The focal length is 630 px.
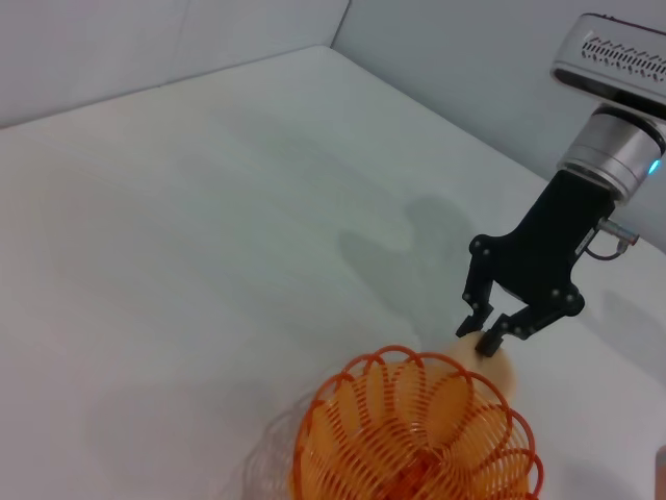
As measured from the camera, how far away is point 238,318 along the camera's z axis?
0.45 m

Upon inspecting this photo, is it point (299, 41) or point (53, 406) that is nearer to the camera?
point (53, 406)

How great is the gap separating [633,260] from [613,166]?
47.4 cm

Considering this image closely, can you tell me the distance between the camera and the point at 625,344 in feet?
2.14

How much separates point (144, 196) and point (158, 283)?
0.326 feet

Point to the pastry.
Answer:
(502,367)

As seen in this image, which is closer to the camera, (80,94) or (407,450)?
(407,450)

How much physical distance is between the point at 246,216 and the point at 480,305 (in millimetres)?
211

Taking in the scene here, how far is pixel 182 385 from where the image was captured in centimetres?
38.5

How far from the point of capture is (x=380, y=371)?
0.42 m

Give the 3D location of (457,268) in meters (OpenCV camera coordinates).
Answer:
(0.130, 0.015, 0.629)

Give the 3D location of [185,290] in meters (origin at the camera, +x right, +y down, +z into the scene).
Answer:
(-0.099, 0.026, 0.448)

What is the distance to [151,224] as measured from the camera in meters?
0.49

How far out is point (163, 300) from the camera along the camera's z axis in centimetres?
43.2

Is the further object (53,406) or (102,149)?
(102,149)

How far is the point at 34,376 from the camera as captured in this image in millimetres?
349

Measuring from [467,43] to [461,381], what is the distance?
61.1 centimetres

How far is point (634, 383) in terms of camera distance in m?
0.60

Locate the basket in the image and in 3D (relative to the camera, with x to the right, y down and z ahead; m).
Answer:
[416, 443], at (0.058, 0.122, 0.408)
